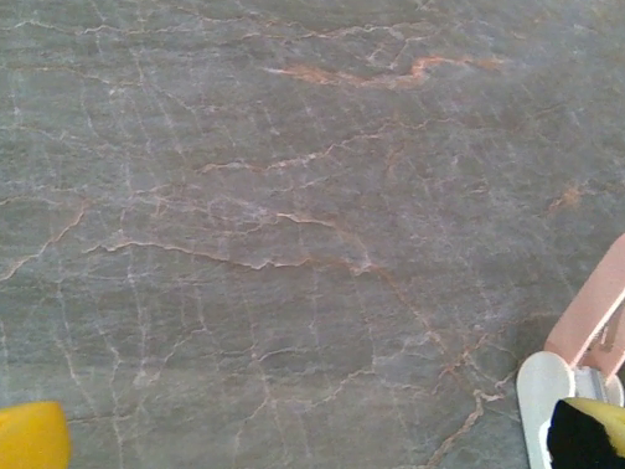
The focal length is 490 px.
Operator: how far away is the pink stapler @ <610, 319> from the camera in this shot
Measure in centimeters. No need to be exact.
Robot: 18cm.
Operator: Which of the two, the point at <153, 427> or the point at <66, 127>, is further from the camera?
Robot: The point at <66, 127>.
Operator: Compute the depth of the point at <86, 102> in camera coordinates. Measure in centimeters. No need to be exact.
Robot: 18cm.
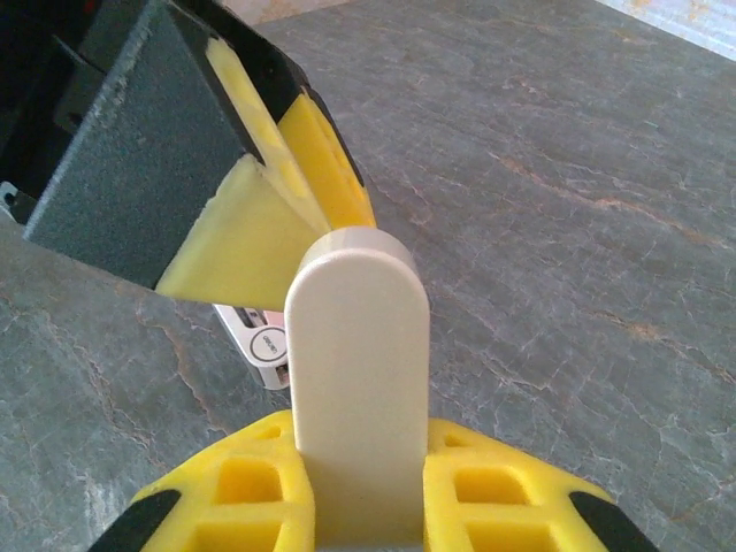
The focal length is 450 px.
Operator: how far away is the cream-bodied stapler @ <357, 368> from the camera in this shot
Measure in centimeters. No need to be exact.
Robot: 7cm.
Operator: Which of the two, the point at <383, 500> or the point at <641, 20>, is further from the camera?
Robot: The point at <641, 20>.
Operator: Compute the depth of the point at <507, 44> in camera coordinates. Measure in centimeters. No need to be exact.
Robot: 50cm.
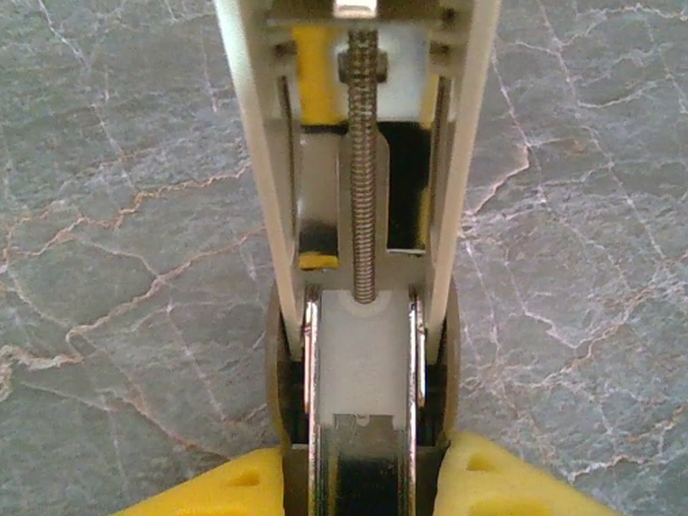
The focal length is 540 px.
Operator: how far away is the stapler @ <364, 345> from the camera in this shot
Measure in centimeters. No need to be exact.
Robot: 8cm.
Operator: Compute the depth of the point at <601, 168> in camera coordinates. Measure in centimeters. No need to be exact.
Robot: 11cm.
